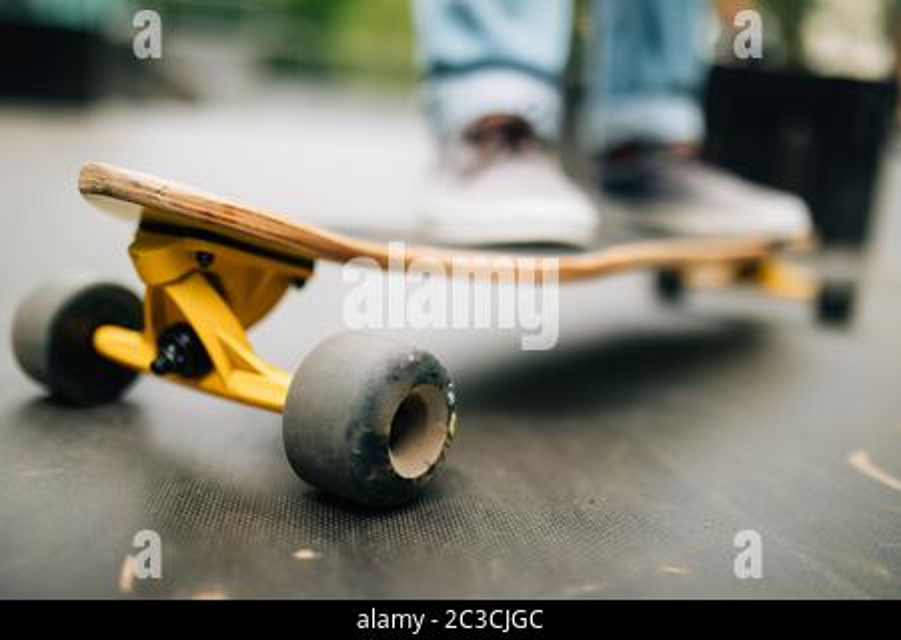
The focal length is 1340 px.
the wooden deck of longboard camera range:
1.046 m.
the white sneaker located at [699, 199] depth estimate:
1.563 m.
direct distance the wooden deck of longboard located at [343, 249]–the white sneaker located at [699, 199]:
0.644 m.
far object pixel [309, 377] vs pixel [453, 211]:
Pixel [453, 211].
Euclidean distance pixel [227, 519] to pixel [453, 211]:
0.412 m.
measured depth of pixel [469, 219]:
1.215 m.
